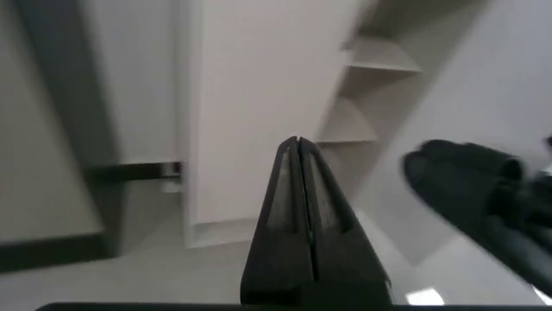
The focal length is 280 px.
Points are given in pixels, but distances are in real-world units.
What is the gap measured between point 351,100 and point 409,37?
0.25 m

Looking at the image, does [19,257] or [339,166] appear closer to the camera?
[19,257]

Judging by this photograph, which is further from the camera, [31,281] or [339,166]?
[339,166]

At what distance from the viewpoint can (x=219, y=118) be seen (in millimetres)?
565

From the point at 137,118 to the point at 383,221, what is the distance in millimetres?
833

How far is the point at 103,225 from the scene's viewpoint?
2.267 ft

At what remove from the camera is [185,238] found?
0.90m

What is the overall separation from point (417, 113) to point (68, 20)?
0.81 metres

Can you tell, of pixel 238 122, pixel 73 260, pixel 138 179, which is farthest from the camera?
pixel 138 179

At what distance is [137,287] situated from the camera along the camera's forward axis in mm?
776

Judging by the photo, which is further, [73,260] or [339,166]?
[339,166]

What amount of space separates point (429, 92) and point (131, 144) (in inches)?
34.65

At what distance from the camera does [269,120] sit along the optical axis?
60.6 centimetres

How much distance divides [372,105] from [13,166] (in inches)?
33.96

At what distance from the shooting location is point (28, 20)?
0.39m

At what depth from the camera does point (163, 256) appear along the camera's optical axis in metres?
0.85

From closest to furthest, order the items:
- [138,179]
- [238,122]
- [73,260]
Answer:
[238,122]
[73,260]
[138,179]

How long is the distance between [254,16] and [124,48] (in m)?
0.42

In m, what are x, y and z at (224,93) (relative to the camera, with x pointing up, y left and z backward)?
(0.124, 0.095, -0.527)

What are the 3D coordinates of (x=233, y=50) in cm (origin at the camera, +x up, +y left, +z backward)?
(18.3, 7.0, -47.1)

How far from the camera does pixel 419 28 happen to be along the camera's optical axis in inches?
27.55

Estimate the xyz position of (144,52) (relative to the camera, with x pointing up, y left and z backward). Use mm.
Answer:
(272, 331, -707)

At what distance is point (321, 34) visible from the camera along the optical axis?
497mm
